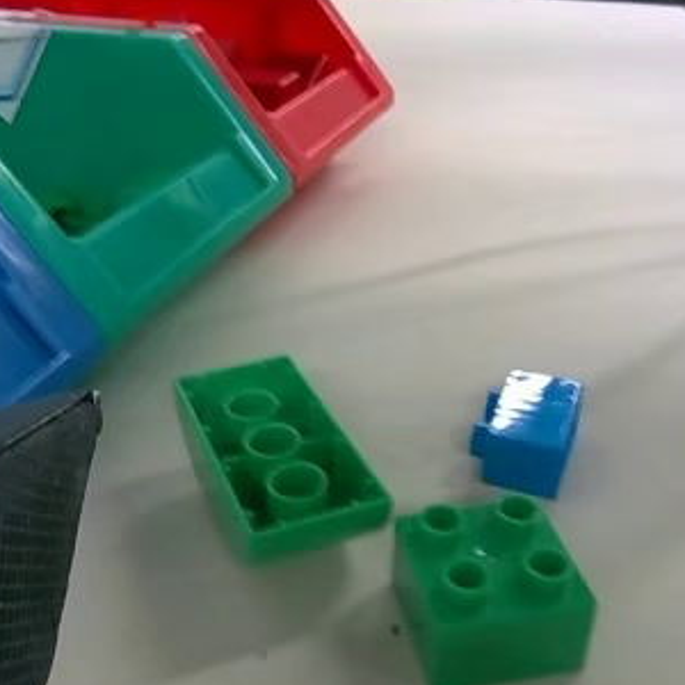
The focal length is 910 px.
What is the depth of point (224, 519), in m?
0.202
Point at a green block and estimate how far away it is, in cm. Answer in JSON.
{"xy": [291, 487], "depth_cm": 19.9}
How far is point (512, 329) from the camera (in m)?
0.288
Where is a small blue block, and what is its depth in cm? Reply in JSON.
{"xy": [526, 434], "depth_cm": 22.0}
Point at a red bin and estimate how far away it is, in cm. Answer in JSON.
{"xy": [277, 37], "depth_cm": 42.9}
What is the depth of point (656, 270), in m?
0.322
